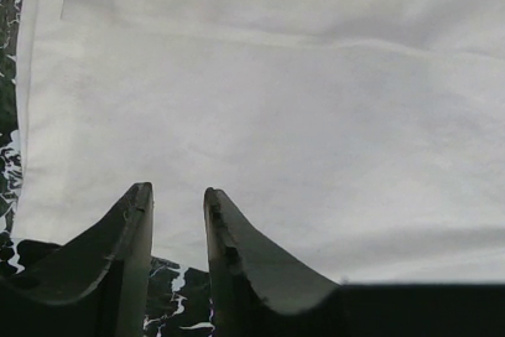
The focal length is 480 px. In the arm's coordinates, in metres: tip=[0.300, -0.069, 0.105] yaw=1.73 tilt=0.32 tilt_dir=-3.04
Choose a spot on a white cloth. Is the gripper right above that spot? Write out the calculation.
White cloth: at (307, 57)
Spot straight below the gripper: (178, 74)
Error right in the picture ≈ 0.059 m
Error up in the picture ≈ 0.010 m
Picture right, in the arm's axes = (cos(yaw), sin(yaw)) = (cos(1.73), sin(1.73)) = (-0.159, 0.987)
Picture up, in the arm's axes = (-sin(yaw), cos(yaw)) = (-0.987, -0.159)
Move = error right · picture right + error up · picture up = 0.059 · (-0.159, 0.987) + 0.010 · (-0.987, -0.159) = (-0.019, 0.057) m
Goal = tip + move = (0.300, -0.069) + (-0.019, 0.057) = (0.281, -0.012) m
Distance to move = √((-0.019)² + 0.057²) = 0.060 m
Lined up (within 0.02 m)? 0.060 ≥ 0.02, so no
